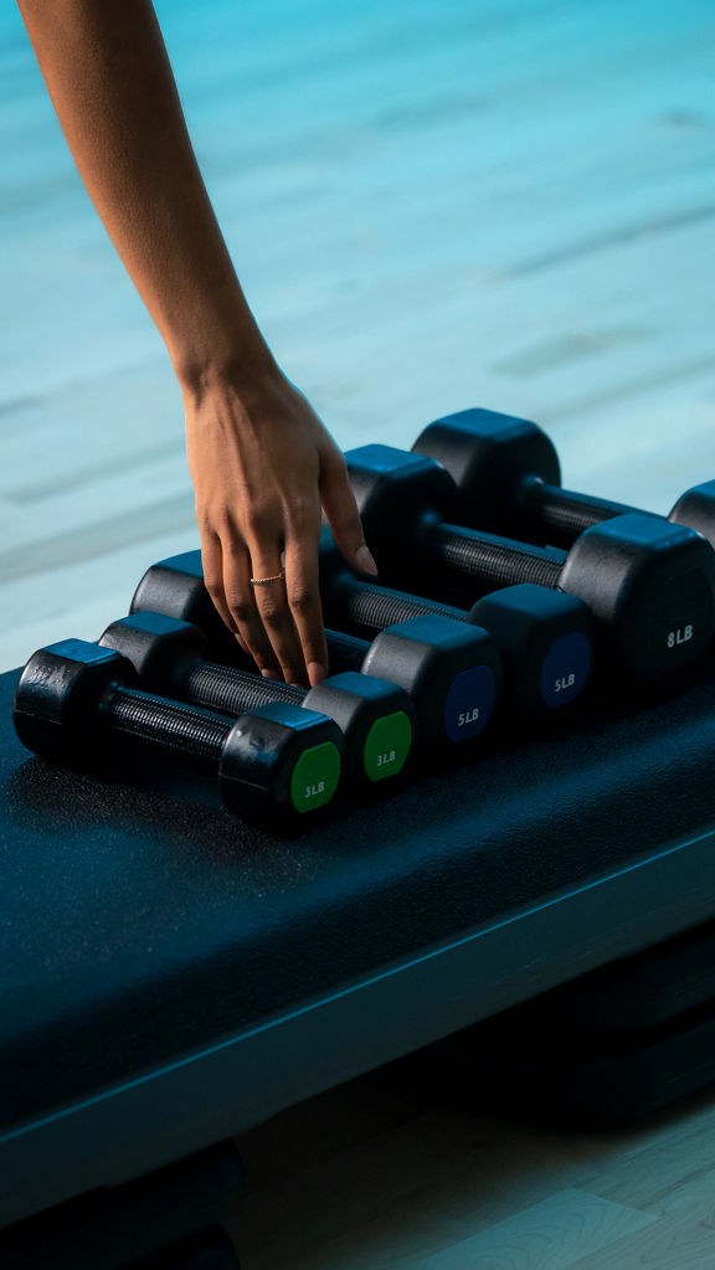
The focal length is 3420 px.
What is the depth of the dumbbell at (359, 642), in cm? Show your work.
Edge pixels: (146, 574), (502, 698)
Actual size ~ 21.0 cm
Size in pixels = sqrt((502 - 146)**2 + (698 - 574)**2) = 377 px
Distance from the camera = focal length * actual size / size in pixels = 3420 * 21.0 / 377 = 190.5 cm
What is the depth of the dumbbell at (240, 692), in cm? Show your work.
Edge pixels: (100, 644), (414, 742)
Actual size ~ 18.5 cm
Size in pixels = sqrt((414 - 100)**2 + (742 - 644)**2) = 329 px
Distance from the camera = focal length * actual size / size in pixels = 3420 * 18.5 / 329 = 192.3 cm
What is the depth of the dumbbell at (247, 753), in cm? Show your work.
Edge pixels: (16, 685), (339, 783)
Actual size ~ 18.7 cm
Size in pixels = sqrt((339 - 16)**2 + (783 - 685)**2) = 338 px
Distance from the camera = focal length * actual size / size in pixels = 3420 * 18.7 / 338 = 189.2 cm
